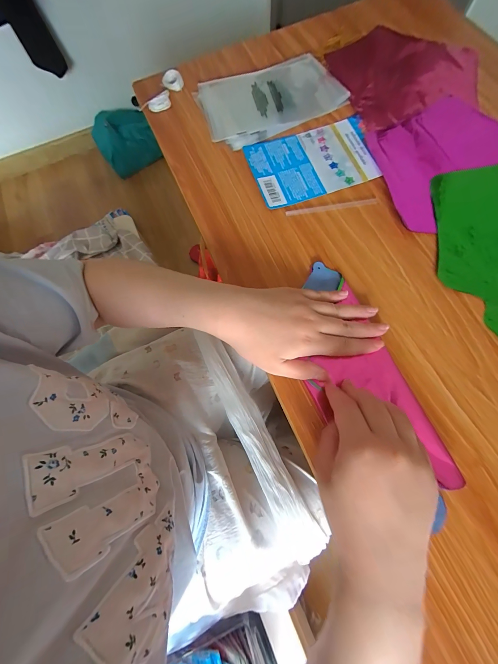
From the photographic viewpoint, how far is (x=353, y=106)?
1.270 ft

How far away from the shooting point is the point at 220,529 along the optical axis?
0.401 m

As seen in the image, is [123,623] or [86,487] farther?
[86,487]

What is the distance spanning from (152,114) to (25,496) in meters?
0.519

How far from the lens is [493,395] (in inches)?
10.30

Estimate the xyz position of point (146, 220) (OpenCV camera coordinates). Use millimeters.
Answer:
(-639, -691, 1606)

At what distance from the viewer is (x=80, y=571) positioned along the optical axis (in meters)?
0.180

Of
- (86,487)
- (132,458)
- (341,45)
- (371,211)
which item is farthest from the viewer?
(341,45)

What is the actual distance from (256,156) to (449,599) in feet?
1.714

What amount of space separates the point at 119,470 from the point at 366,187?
17.82 inches

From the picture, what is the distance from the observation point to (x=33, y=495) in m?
0.201

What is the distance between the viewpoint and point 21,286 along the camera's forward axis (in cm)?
25.7

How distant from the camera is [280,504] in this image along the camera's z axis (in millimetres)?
410

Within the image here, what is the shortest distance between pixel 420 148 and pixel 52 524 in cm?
59.6

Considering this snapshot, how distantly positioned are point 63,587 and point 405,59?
0.766 meters

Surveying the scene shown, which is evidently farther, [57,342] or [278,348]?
[57,342]

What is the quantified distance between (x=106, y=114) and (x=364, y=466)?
71.33 inches

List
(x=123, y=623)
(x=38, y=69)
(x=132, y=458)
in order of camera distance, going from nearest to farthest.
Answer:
1. (x=123, y=623)
2. (x=132, y=458)
3. (x=38, y=69)

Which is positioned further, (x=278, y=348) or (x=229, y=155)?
(x=229, y=155)

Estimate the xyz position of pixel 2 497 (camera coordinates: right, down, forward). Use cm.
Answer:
(-17.5, 11.7, 18.4)

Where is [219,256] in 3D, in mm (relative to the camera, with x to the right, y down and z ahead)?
(-38, -95, 327)

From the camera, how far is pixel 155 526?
26.0cm

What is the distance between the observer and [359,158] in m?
0.362
